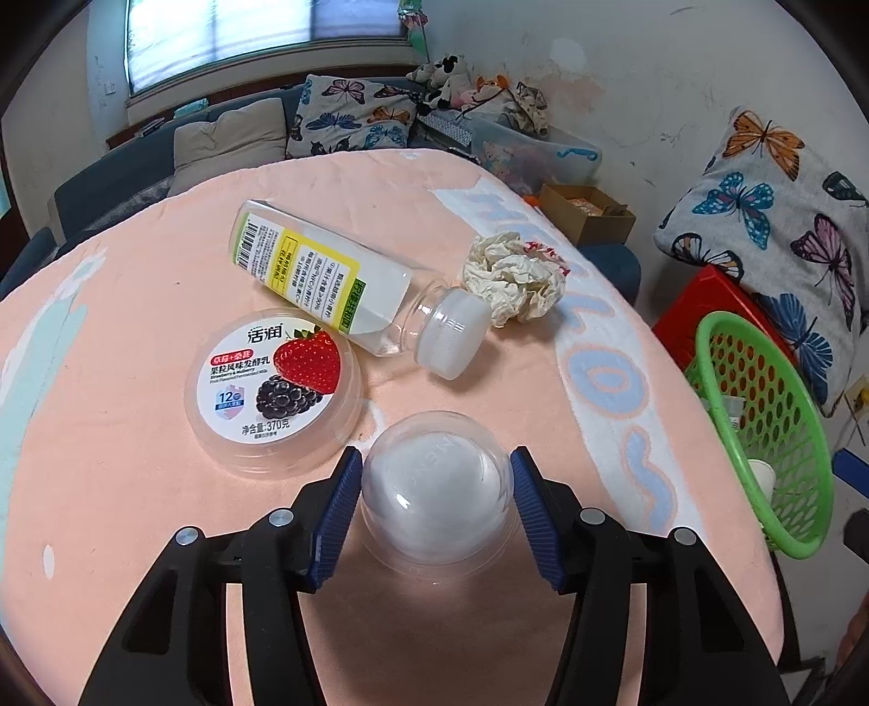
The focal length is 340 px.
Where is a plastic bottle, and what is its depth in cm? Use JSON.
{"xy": [390, 304], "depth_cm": 13.8}
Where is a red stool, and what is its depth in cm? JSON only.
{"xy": [710, 290], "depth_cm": 45.9}
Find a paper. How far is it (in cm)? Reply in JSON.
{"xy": [520, 278], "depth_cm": 16.3}
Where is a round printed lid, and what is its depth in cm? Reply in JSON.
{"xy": [272, 390], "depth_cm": 13.7}
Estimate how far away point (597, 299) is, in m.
0.230
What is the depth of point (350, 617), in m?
0.099
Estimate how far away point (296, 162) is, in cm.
35.7
